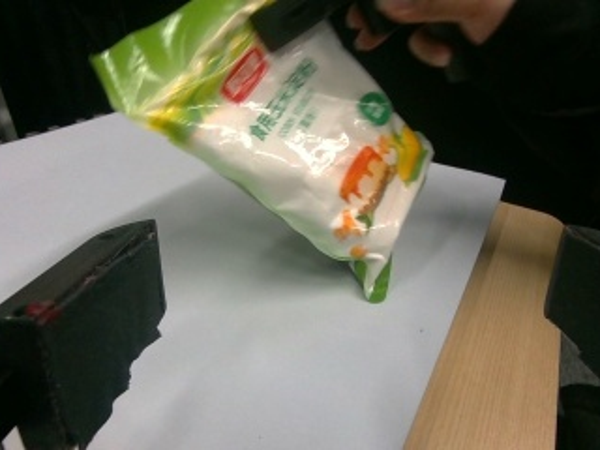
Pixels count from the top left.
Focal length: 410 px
Operator: Which object, the spot at pixel (90,409) or the bag at (295,122), has more distance to the camera? Answer in a sentence.
Robot: My answer is the bag at (295,122).
Operator: Which object, the spot at pixel (212,360) or the spot at pixel (522,225), has more distance to the camera? Answer in a sentence.
Robot: My answer is the spot at pixel (522,225).
Operator: Which object, the spot at pixel (233,38) or the spot at pixel (188,254), has more distance to the camera? Answer in a sentence.
Robot: My answer is the spot at pixel (188,254).
Operator: Which object, the spot at pixel (119,201) or the spot at pixel (259,270), has more distance to the camera? Answer in a sentence.
Robot: My answer is the spot at pixel (119,201).
